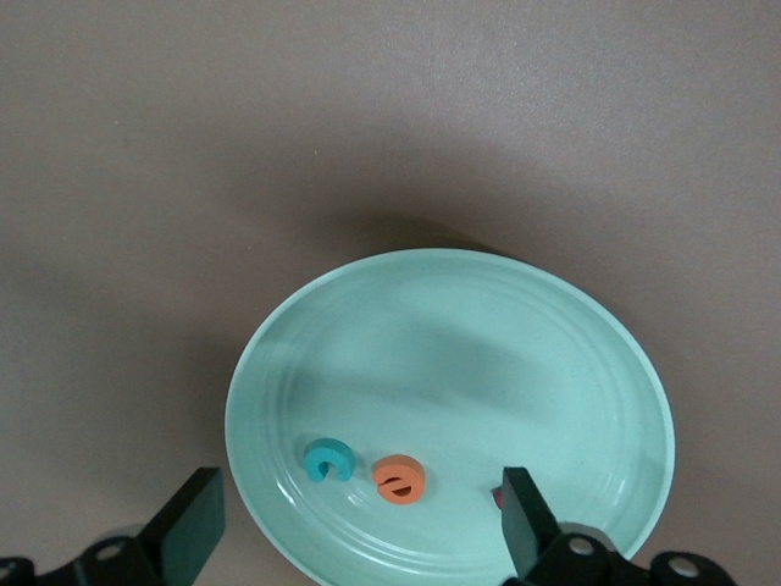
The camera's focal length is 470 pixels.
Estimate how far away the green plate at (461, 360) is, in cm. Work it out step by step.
Physical size ≈ 19.0 cm
Opposite edges: (226, 417), (670, 417)
Size in the image = 670 − 226 = 444 px
Distance = focal length × physical size / size in the image = 470 × 19.0 / 444 = 20.1 cm
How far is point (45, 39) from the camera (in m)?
0.197
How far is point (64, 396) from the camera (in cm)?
25.8
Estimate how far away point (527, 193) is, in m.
0.194
